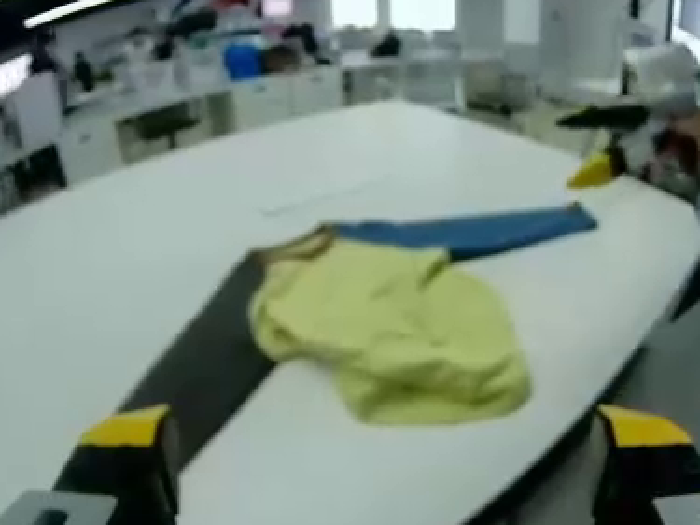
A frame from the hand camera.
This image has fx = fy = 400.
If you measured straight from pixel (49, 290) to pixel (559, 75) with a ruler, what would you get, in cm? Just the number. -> 525.9
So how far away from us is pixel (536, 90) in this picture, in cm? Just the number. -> 304.0
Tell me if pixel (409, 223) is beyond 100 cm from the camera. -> No
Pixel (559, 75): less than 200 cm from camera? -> No
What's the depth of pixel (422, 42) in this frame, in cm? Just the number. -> 304.2
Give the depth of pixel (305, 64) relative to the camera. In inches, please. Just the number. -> 100.0
